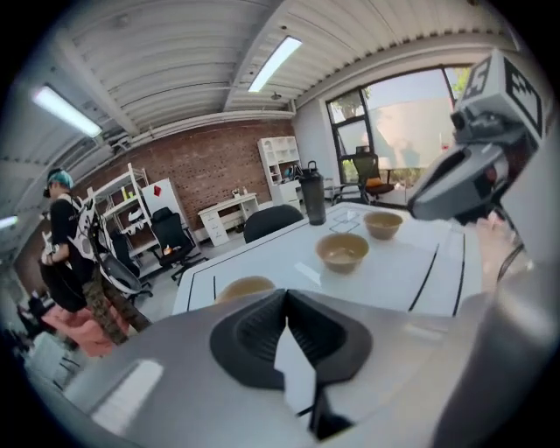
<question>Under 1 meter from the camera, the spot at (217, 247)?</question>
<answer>no</answer>
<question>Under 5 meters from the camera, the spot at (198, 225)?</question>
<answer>yes</answer>
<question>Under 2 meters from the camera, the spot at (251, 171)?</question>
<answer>no</answer>
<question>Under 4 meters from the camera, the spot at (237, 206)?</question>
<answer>yes</answer>
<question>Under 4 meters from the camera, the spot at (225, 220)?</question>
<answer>yes</answer>
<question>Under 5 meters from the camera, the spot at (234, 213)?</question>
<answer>yes</answer>
